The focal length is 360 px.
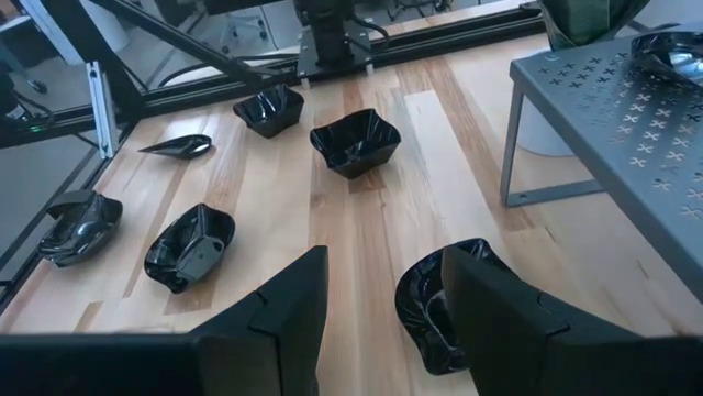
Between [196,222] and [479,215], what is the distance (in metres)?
0.276

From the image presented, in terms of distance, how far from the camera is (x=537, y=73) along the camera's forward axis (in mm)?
232

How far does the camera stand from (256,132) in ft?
1.687

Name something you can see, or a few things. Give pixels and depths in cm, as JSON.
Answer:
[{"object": "dark plate", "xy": [434, 303], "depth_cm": 26.3}]

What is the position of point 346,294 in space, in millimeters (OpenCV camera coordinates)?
(-6, 77, 299)

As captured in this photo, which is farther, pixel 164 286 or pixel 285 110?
pixel 285 110

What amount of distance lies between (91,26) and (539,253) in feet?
2.125

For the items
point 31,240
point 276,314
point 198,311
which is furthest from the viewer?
point 31,240

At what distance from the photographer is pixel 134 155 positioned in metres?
0.533

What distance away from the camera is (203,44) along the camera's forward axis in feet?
1.794

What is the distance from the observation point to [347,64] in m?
0.572

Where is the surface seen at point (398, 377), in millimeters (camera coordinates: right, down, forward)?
(30, 121, 245)

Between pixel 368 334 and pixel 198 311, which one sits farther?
pixel 198 311

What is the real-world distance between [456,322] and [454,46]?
58.0 cm

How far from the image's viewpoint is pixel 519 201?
1.089 feet

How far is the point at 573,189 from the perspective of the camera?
331 millimetres

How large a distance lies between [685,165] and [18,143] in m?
0.894

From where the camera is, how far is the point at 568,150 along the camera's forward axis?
369 mm
